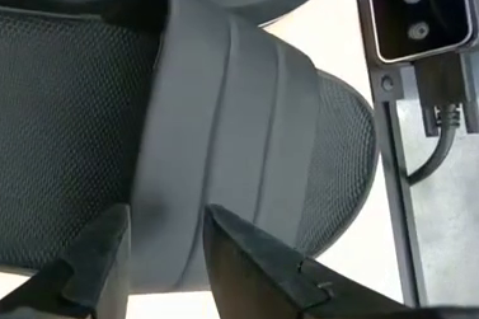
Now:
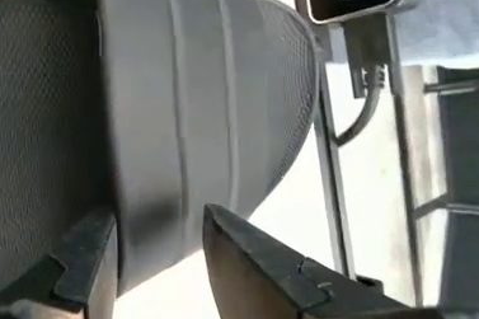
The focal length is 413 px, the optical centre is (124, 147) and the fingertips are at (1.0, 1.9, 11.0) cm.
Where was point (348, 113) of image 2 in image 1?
[420, 152]
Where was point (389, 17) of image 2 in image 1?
[464, 56]
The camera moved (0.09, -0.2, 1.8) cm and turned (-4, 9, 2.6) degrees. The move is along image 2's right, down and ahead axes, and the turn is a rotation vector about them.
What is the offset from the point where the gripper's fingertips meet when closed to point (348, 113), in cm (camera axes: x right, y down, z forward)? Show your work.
Same point in image 1: (420, 152)
Lens distortion: small, but the point shifts too little to triangulate reliably
Estimated depth ≈ 22.5 cm
Right of the camera ≈ 12.4 cm
Down from the camera ≈ -1.9 cm
From the fingertips = (right, down, depth) − fingertips = (12.4, -1.9, 22.5) − (1.0, 1.9, 11.0) = (11.4, -3.8, 11.5) cm
Would the fingertips close on that exact spot? no
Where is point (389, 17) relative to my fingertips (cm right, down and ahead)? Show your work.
Same point in image 1: (464, 56)
Lens distortion: small, but the point shifts too little to triangulate reliably
Estimated depth ≈ 18.9 cm
Right of the camera ≈ 12.3 cm
Down from the camera ≈ -6.1 cm
From the fingertips = (right, down, depth) − fingertips = (12.3, -6.1, 18.9) − (1.0, 1.9, 11.0) = (11.3, -8.0, 7.9) cm
Would the fingertips close on that exact spot? no
